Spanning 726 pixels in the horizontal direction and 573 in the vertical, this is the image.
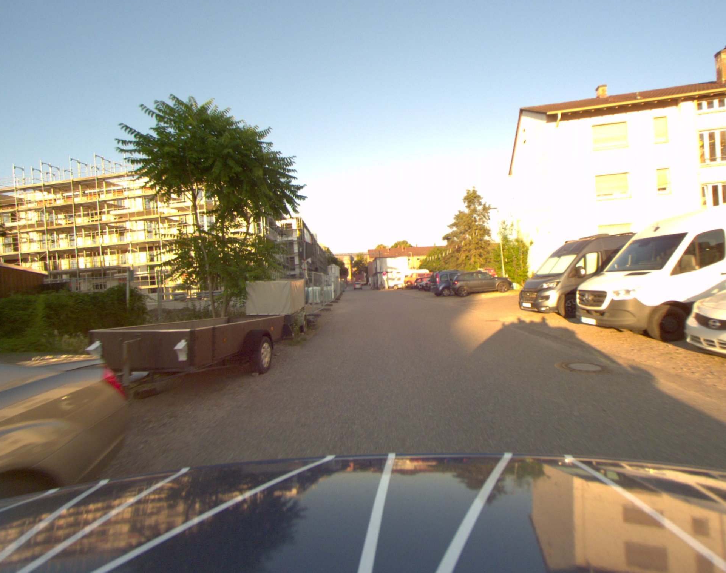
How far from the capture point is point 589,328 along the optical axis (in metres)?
6.89

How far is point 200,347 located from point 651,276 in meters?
7.99

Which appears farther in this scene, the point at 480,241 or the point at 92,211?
the point at 480,241

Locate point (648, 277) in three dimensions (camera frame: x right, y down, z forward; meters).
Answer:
(5.72, -0.17, 6.34)

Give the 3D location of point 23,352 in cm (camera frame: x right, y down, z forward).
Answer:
(-542, 106, 612)

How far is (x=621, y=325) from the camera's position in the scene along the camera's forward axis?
6.24 metres

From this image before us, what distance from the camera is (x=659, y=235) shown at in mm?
6756

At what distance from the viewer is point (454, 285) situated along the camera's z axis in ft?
71.8

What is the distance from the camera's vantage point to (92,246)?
32.8 m

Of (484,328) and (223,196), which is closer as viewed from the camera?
(223,196)

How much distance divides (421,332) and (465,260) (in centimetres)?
6430

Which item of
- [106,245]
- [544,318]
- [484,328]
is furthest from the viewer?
[106,245]

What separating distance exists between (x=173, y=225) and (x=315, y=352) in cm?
3161

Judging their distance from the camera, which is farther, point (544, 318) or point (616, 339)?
point (544, 318)

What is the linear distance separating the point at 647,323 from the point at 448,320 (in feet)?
22.1

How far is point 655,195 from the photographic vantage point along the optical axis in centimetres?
1690

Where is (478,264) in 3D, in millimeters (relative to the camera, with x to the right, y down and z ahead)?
(24491, -4597, 69648)

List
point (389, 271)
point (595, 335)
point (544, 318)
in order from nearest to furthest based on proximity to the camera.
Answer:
point (595, 335), point (544, 318), point (389, 271)

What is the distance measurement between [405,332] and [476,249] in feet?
209

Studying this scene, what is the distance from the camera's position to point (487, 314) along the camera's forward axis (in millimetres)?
13294

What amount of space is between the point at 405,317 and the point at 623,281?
8218mm

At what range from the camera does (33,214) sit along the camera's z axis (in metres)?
38.5

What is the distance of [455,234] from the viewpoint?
7762 centimetres
